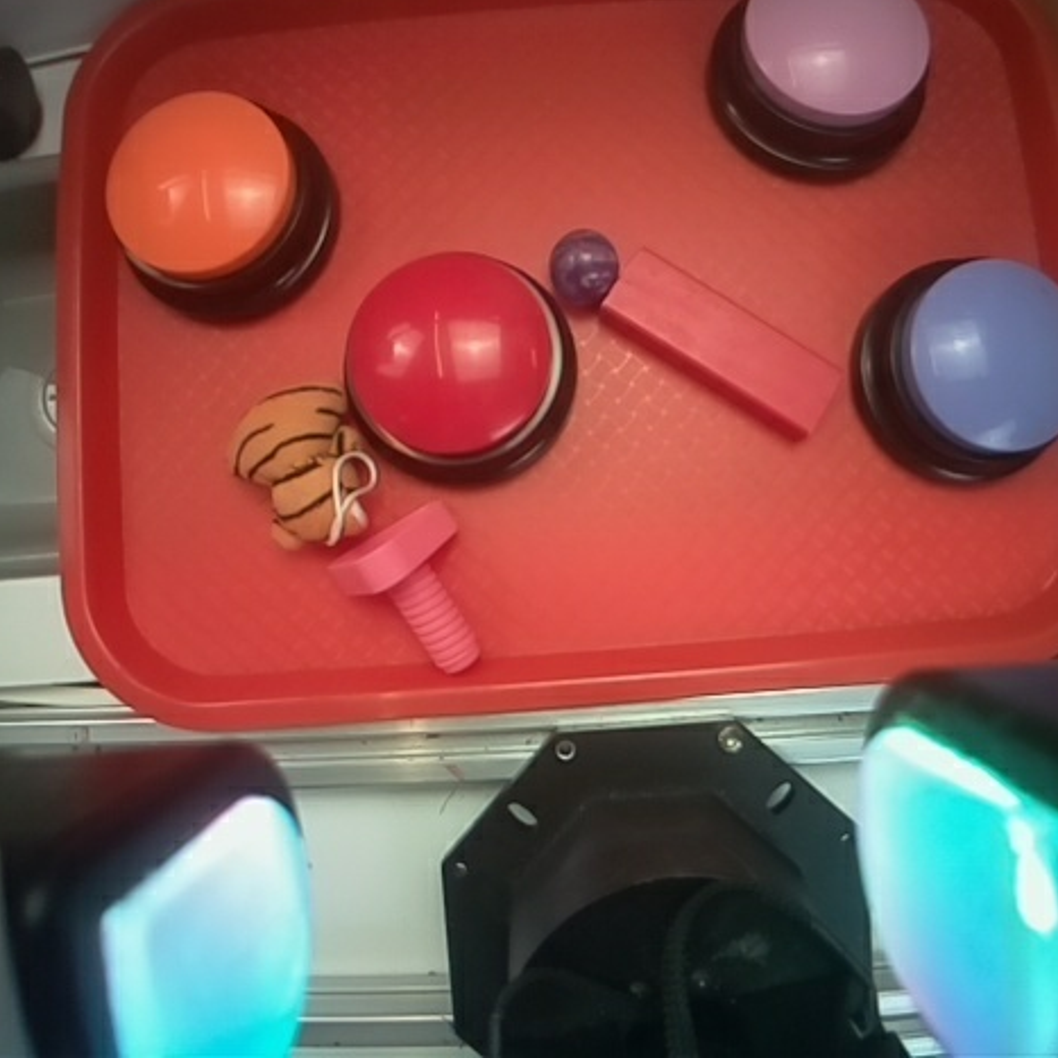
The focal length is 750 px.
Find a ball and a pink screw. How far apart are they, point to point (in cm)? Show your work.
Ball: at (583, 263), depth ≈ 26.6 cm
Pink screw: at (422, 578), depth ≈ 26.8 cm
Offset in the image plane ≈ 12.6 cm
Depth offset = 26.8 - 26.6 = 0.2 cm
Straight-line distance = √(offset in the image plane² + depth offset²) = √(12.6² + 0.2²) = 12.6 cm
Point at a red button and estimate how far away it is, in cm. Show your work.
Position in the image: (454, 361)
Edge pixels: (343, 365), (572, 365)
Size in the image = 572 - 343 = 229 px
Real size ≈ 8.1 cm
Distance from the camera = focal length · real size / size in the image = 750 · 8.1 / 229 = 26.5 cm
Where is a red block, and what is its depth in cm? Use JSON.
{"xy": [721, 343], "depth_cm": 27.6}
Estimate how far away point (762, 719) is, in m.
0.282
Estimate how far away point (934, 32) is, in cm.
30.2
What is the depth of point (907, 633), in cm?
28.4
